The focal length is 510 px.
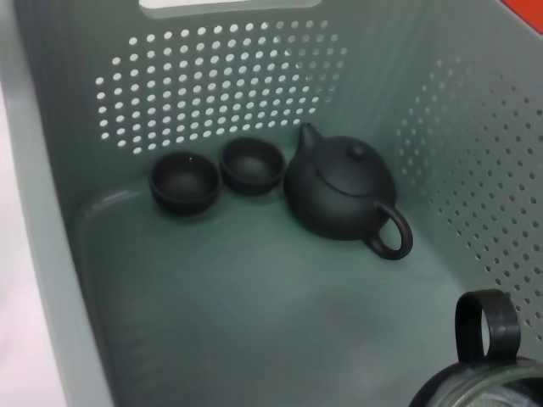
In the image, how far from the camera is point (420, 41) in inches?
13.39

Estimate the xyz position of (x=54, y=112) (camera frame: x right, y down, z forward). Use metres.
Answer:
(-0.123, -0.052, 0.287)

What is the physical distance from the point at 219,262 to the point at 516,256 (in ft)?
0.620

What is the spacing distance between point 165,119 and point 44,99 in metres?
0.081

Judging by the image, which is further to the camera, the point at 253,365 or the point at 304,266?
the point at 304,266

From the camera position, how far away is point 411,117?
1.214 ft

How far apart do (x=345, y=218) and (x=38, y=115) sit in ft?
0.695

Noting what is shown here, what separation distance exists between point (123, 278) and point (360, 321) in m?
0.154

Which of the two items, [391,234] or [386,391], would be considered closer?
[386,391]

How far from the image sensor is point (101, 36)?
0.271 m

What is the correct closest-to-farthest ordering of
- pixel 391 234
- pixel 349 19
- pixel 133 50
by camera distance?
1. pixel 133 50
2. pixel 349 19
3. pixel 391 234

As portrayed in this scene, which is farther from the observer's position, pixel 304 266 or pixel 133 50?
pixel 304 266

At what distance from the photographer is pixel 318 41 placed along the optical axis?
0.337m

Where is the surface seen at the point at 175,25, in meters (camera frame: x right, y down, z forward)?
(-0.057, -0.101, 0.289)

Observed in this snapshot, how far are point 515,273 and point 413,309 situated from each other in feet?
0.223

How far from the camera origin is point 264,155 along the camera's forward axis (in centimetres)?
38.5

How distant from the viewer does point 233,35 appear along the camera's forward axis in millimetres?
310

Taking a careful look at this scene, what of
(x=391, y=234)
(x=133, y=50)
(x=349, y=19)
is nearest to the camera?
(x=133, y=50)

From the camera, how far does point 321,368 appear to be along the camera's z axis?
0.312 m

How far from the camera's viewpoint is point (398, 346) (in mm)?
331

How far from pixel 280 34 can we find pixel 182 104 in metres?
0.077

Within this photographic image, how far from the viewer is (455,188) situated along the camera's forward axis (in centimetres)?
35.3

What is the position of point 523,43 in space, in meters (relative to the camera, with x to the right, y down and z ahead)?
(0.135, -0.089, 0.284)
